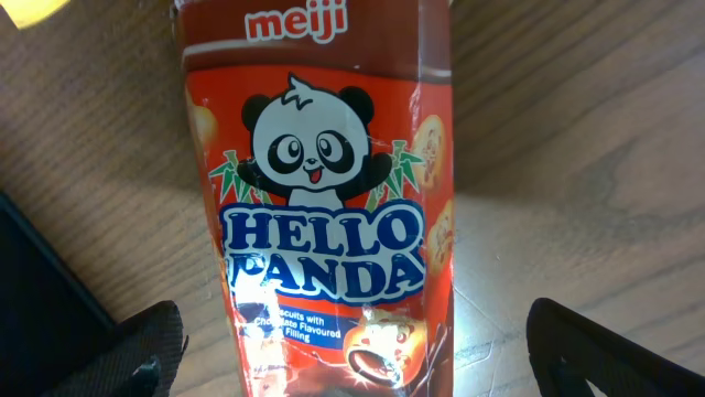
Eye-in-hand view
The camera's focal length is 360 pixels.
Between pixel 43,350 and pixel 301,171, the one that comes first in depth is pixel 301,171.
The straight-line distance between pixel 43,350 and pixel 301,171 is 140mm.
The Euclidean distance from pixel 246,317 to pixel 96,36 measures 109mm.
